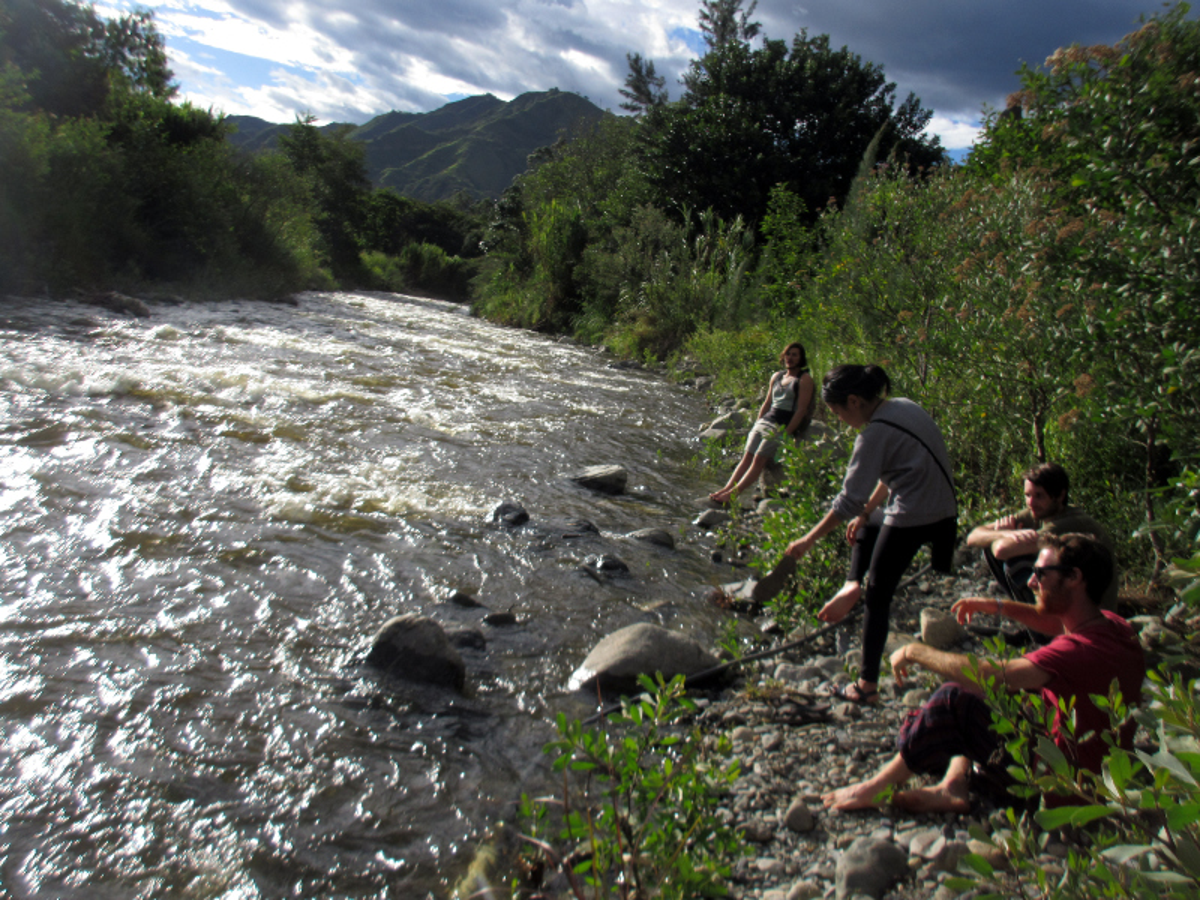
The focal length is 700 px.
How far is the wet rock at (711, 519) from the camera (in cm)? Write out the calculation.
Endpoints: (694, 525), (725, 511)
Physical span ≈ 32.7 cm
Span in the image = √((725 - 694)² + (525 - 511)²) = 34 px
Distance from the camera = focal length · physical span / span in the image = 700 · 32.7 / 34 = 673.2 cm
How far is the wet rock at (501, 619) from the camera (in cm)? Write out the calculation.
Endpoints: (482, 620), (515, 617)
Physical span ≈ 21.6 cm
Span in the image = √((515 - 482)² + (620 - 617)²) = 33 px
Distance from the camera = focal length · physical span / span in the image = 700 · 21.6 / 33 = 458.2 cm
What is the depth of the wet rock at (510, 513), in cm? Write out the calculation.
Endpoints: (491, 516), (529, 516)
Physical span ≈ 34.3 cm
Span in the image = 529 - 491 = 38 px
Distance from the camera = focal length · physical span / span in the image = 700 · 34.3 / 38 = 631.8 cm
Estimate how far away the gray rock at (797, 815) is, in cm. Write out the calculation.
Endpoints: (799, 797), (799, 833)
Physical span ≈ 14.2 cm
Span in the image = 833 - 797 = 36 px
Distance from the camera = focal length · physical span / span in the image = 700 · 14.2 / 36 = 276.1 cm
